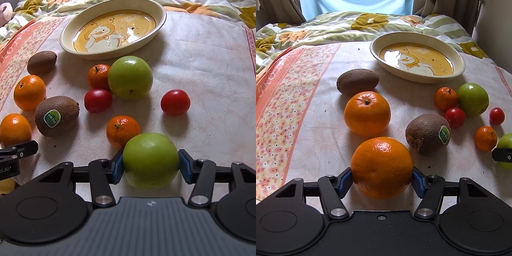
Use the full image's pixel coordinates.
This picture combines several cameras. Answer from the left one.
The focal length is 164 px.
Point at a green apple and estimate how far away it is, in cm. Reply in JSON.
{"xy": [150, 162], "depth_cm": 11.0}
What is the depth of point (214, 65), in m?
0.23
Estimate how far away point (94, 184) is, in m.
0.07
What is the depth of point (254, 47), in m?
0.24
